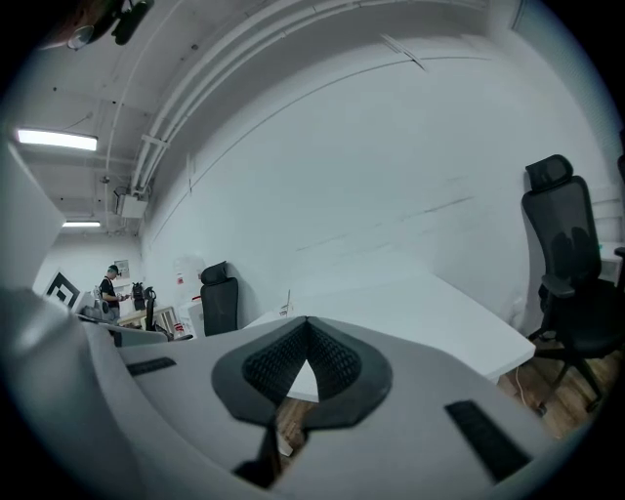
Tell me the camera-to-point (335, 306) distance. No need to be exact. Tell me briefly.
65 cm from the camera.
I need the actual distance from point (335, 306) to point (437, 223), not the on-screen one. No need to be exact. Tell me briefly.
Around 65 cm.
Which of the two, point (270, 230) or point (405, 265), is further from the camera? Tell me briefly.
Point (270, 230).
